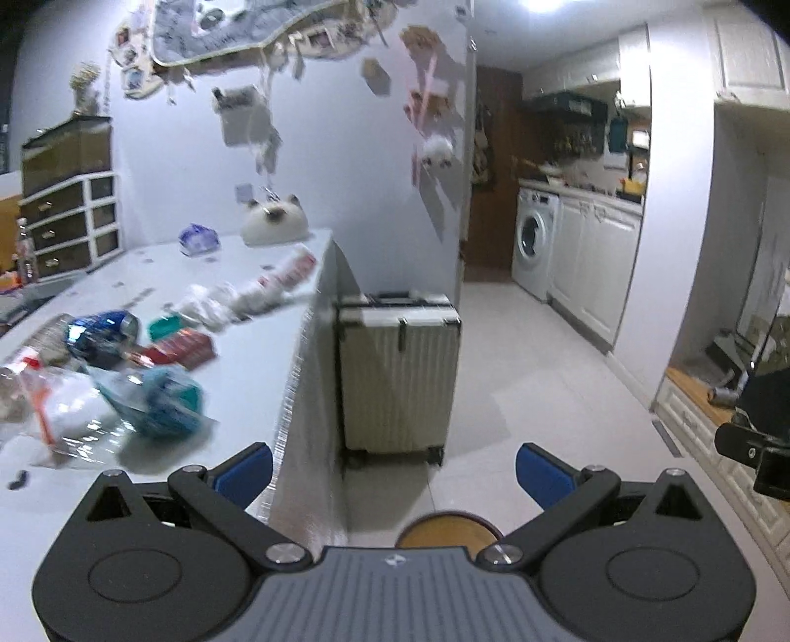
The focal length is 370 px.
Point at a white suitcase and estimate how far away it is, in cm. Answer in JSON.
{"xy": [399, 344], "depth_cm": 101.1}
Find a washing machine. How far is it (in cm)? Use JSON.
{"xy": [538, 208], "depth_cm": 248.6}
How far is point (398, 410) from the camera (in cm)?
112.6
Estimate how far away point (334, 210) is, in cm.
102.8
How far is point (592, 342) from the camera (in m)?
2.07
